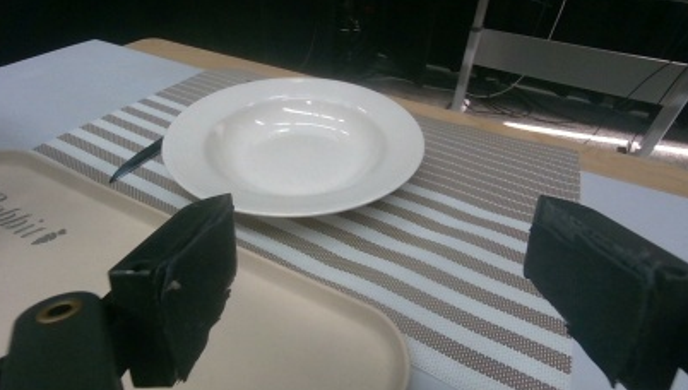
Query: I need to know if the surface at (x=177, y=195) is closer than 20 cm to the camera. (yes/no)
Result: No
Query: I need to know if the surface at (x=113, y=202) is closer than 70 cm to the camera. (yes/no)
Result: Yes
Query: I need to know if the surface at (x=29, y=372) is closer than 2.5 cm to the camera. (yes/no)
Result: No
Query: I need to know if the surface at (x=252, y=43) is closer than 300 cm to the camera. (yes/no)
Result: Yes
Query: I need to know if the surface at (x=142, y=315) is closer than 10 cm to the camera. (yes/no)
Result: Yes
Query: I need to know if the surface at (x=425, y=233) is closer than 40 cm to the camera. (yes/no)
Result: Yes
